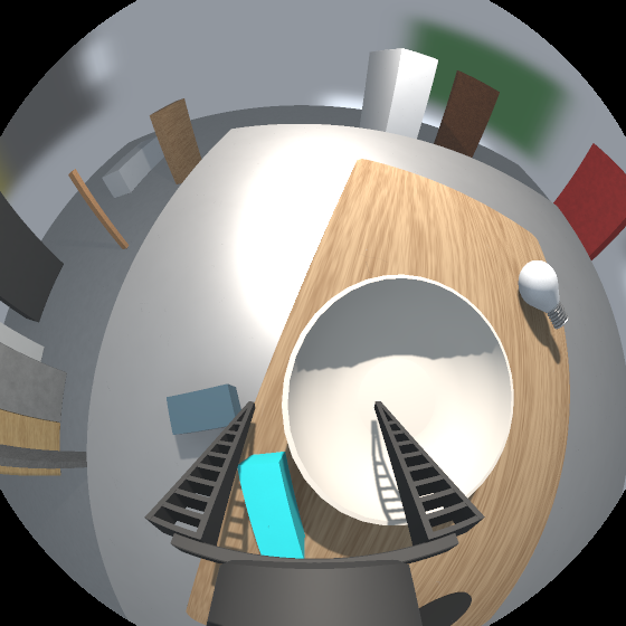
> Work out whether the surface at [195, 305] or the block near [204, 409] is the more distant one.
the surface at [195, 305]
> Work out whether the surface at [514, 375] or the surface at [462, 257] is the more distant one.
the surface at [462, 257]
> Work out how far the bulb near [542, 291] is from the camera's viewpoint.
0.149 m
